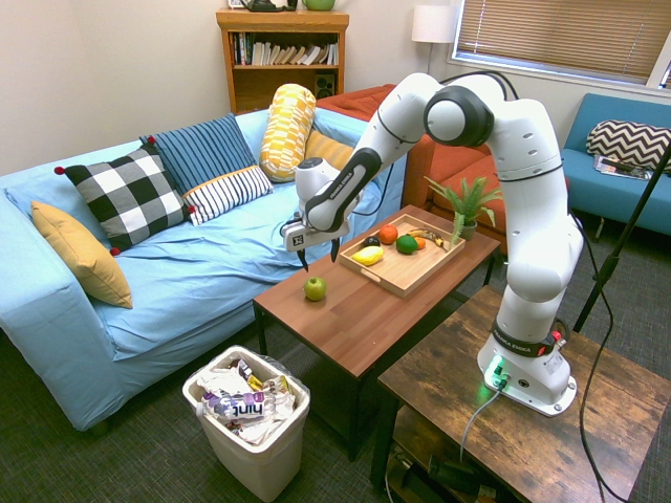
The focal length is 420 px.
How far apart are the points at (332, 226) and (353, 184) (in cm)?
12.5
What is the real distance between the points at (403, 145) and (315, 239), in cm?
42.1
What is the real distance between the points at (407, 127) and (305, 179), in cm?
31.8
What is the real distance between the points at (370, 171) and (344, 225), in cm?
33.6
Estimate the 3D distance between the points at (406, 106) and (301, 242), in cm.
50.7
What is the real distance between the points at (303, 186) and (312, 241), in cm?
18.9
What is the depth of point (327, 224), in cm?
99.5
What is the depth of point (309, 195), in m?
1.081
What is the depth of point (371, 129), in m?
0.884
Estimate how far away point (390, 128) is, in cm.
85.0
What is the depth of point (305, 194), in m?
1.082
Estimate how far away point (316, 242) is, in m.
1.204
